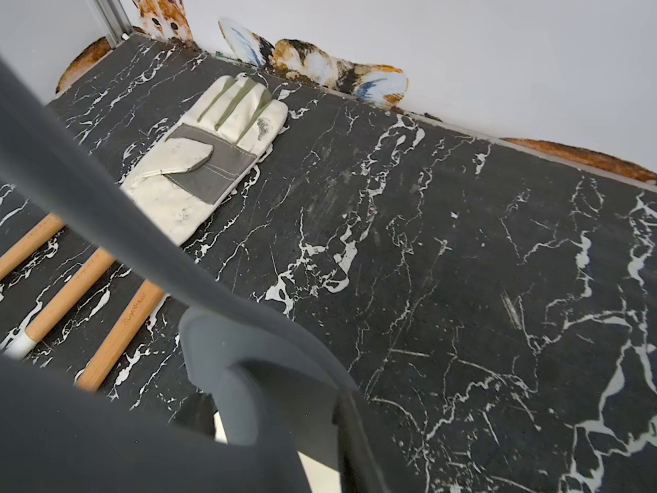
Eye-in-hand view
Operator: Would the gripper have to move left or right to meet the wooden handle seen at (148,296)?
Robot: left
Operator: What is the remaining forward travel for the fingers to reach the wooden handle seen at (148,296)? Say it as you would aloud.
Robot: one hundred eighty-seven millimetres
